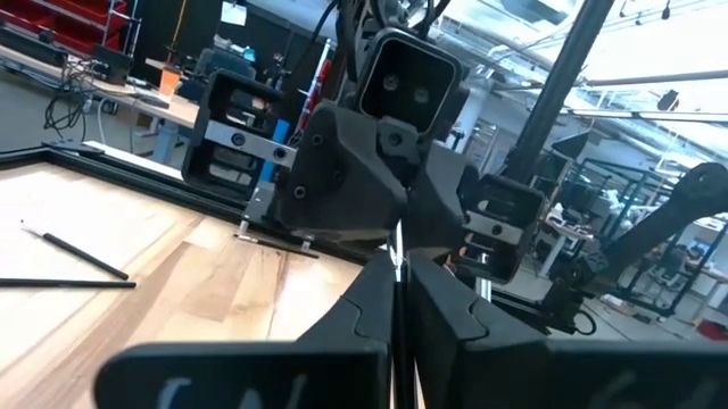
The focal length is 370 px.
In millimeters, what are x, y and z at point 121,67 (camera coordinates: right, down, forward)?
(-1168, -667, 1731)

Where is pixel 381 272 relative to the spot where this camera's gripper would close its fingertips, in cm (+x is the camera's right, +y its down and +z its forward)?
(-0.7, -0.3, -1.9)

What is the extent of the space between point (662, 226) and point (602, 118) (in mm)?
4900

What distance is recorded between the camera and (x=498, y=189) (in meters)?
0.201

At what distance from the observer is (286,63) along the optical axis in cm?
401.9

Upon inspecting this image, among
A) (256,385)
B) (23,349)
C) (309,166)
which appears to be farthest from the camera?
(23,349)

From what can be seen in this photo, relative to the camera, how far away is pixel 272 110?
0.584ft

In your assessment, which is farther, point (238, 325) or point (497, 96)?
point (497, 96)

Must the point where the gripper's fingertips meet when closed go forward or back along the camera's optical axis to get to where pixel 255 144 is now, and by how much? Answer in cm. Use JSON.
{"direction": "forward", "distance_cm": 5.6}

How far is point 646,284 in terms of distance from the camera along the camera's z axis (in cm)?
466.4

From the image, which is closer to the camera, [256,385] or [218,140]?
[256,385]

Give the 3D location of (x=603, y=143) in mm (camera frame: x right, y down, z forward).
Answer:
(2986, -810, 4612)

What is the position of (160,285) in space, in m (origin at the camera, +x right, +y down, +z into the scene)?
(-0.216, 0.082, 0.383)

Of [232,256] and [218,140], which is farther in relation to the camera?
[232,256]

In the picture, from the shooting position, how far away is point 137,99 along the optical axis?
1605 mm

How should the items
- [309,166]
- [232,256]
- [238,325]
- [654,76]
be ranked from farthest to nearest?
[654,76]
[232,256]
[238,325]
[309,166]

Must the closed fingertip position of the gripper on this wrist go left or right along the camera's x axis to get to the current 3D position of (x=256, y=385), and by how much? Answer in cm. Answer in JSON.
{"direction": "left", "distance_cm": 2.1}

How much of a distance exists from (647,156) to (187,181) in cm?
574.3

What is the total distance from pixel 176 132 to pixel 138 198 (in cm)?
159.5

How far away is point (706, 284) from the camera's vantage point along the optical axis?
171.49 inches

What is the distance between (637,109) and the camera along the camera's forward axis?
4.574 m

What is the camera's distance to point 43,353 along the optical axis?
26.1cm

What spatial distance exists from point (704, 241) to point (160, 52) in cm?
654.1

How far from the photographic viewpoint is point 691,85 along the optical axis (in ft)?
13.537

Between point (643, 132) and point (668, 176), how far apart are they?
2.048 feet

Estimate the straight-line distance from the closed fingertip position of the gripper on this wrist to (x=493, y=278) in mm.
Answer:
103

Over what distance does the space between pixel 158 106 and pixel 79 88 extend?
0.999 feet
